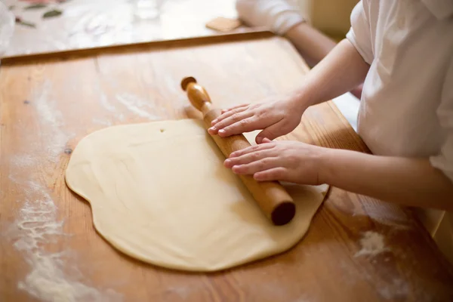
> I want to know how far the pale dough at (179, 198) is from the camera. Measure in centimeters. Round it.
88 centimeters.
